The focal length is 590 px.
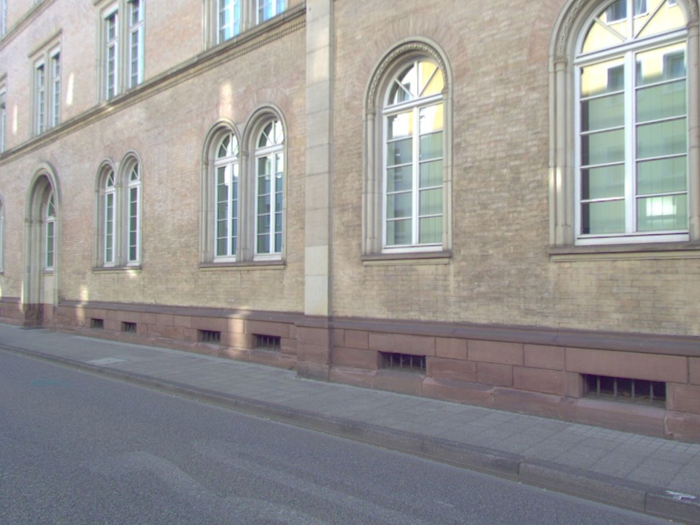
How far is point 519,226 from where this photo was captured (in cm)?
670

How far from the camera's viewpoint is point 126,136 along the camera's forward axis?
14.6 m

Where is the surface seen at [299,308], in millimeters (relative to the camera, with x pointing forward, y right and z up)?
(9832, -822, -748)

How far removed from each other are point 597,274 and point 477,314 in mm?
1511

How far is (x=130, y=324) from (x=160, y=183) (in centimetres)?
335

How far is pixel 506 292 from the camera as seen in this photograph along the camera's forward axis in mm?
6812

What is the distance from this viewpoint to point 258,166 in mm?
11209

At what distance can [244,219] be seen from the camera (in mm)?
11069

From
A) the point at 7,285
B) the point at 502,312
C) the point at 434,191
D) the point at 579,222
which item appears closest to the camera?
the point at 579,222

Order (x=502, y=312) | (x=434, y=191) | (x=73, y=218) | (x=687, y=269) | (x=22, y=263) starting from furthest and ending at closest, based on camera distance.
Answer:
1. (x=22, y=263)
2. (x=73, y=218)
3. (x=434, y=191)
4. (x=502, y=312)
5. (x=687, y=269)

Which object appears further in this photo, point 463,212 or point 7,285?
point 7,285

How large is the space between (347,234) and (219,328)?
399 centimetres

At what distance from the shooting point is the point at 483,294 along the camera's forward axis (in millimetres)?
7014

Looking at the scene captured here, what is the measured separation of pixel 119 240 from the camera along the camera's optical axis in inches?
586

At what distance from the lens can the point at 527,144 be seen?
6656mm

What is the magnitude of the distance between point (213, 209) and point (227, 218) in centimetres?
59

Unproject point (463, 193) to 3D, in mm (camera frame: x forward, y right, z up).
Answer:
(7247, 1394, 821)

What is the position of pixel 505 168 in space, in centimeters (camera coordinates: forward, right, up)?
(686, 181, 106)

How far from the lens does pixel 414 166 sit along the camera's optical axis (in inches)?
320

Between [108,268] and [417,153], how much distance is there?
1060 cm

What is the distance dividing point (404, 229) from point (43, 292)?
15548mm

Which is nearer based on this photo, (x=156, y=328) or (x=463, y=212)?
(x=463, y=212)

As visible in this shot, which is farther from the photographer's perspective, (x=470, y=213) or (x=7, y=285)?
(x=7, y=285)
